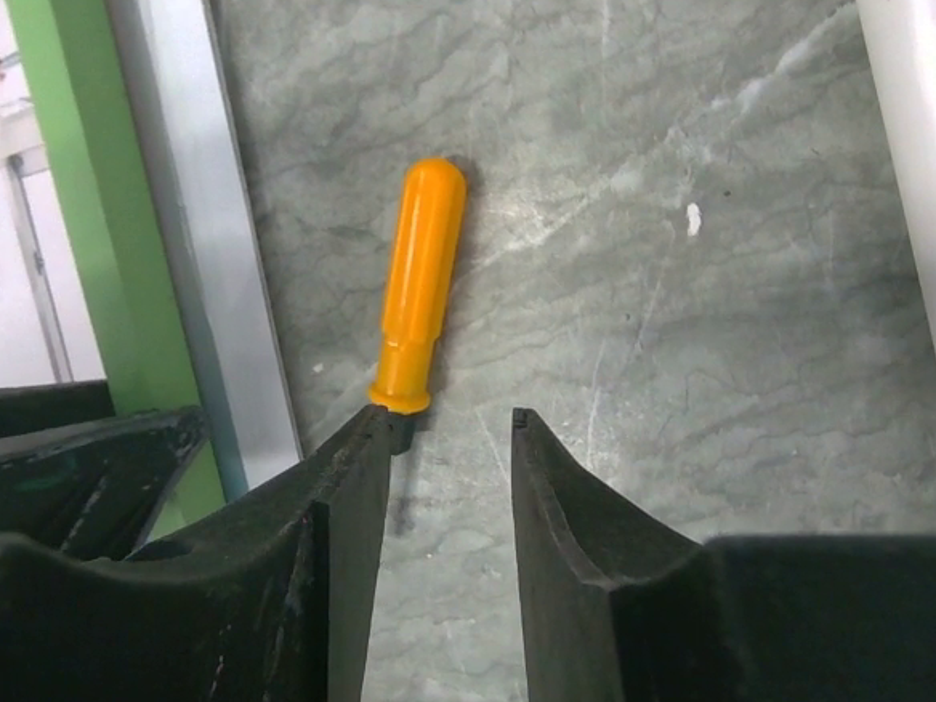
**What's the camera's distance to the orange-handled screwdriver @ (435, 181)?**
approximately 18.8 cm

**Compute the lateral displacement of the orange-handled screwdriver @ (435, 181) from the center of the fingertips.**
0.5 cm left

